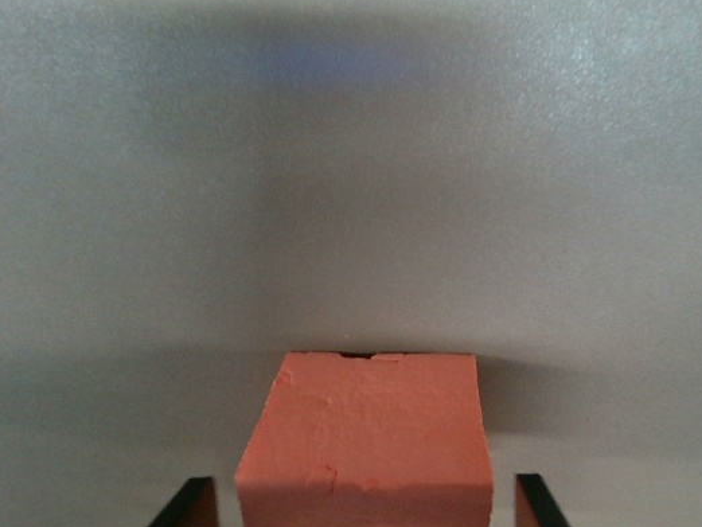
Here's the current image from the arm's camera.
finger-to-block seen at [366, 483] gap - 4.1 centimetres
